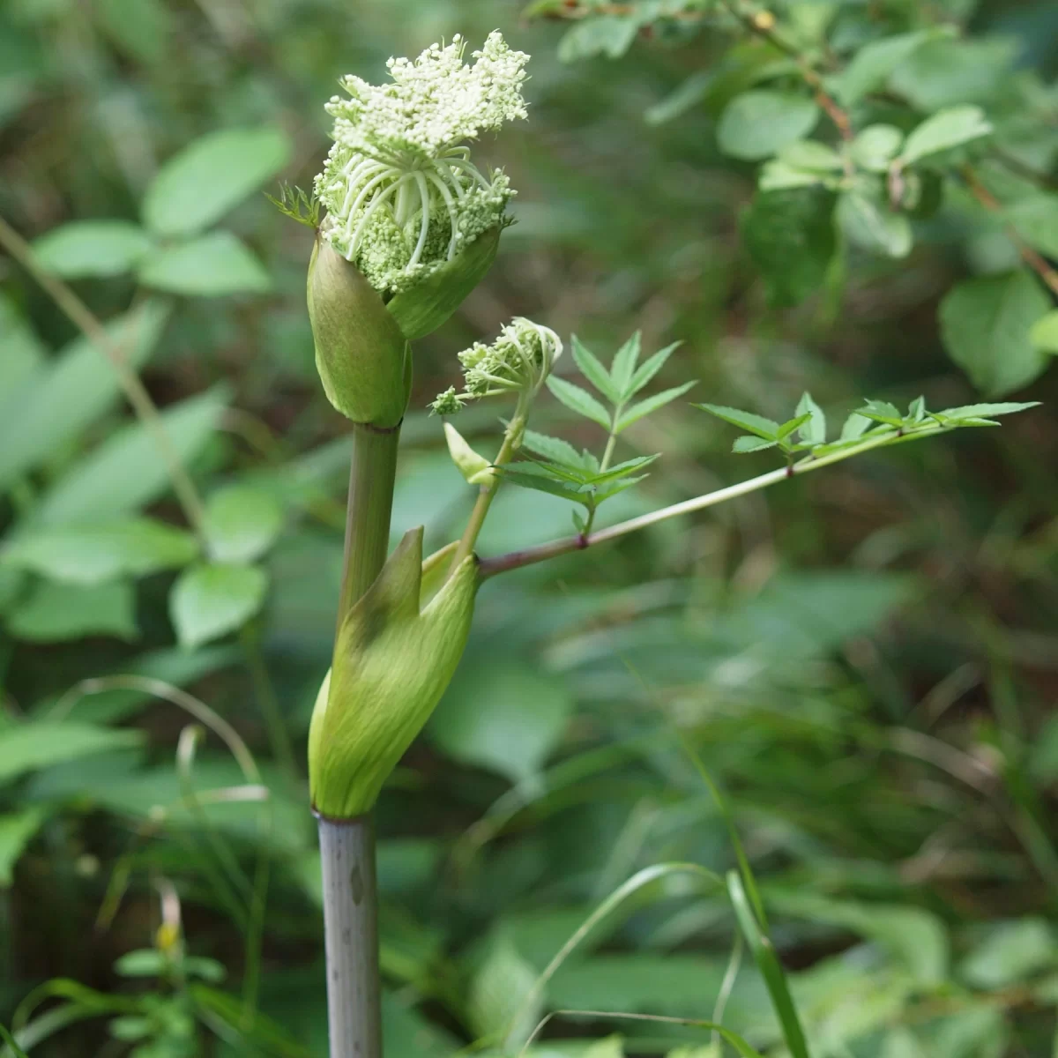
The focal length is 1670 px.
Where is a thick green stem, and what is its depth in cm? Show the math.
Position in the image: (367, 511)
Opposite edges: (339, 625), (377, 430)
Size in the image = √((377 - 339)² + (625 - 430)²) = 199 px
True size ≈ 5.5 cm
Depth = focal length · true size / size in the image = 1670 · 5.5 / 199 = 46.2 cm
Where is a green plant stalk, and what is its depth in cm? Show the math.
Position in the image: (698, 503)
Opposite edges: (478, 571), (952, 428)
Size in the image = √((952 - 478)² + (571 - 428)²) = 495 px
True size ≈ 14.2 cm
Depth = focal length · true size / size in the image = 1670 · 14.2 / 495 = 47.9 cm
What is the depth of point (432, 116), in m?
0.435
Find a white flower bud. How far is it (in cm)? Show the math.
Position in the image: (417, 162)
Opposite edges: (361, 271), (497, 31)
Size in the image = √((497 - 361)² + (271 - 31)²) = 276 px
True size ≈ 7.3 cm
Depth = focal length · true size / size in the image = 1670 · 7.3 / 276 = 44.2 cm
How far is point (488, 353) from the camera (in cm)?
46.0
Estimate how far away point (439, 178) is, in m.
0.442
